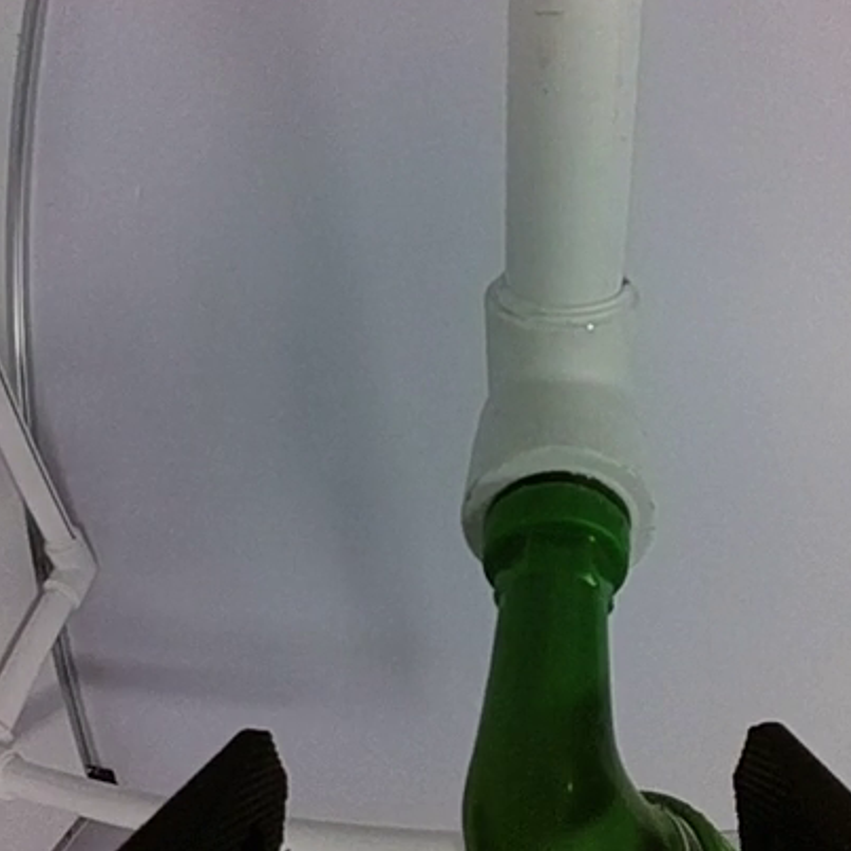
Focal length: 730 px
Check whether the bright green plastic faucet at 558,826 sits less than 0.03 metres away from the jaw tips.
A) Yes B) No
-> A
